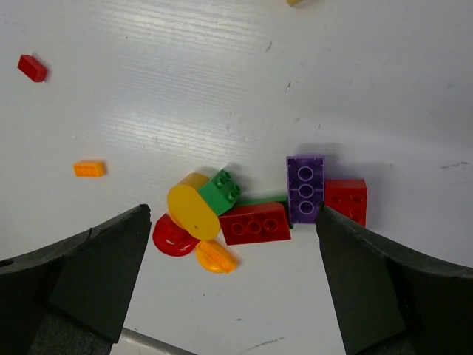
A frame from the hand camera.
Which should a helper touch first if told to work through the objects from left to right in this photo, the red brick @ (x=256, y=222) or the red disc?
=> The red disc.
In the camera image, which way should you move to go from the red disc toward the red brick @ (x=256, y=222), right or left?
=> Right.
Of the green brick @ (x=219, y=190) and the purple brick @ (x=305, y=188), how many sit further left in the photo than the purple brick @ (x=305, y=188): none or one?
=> One.
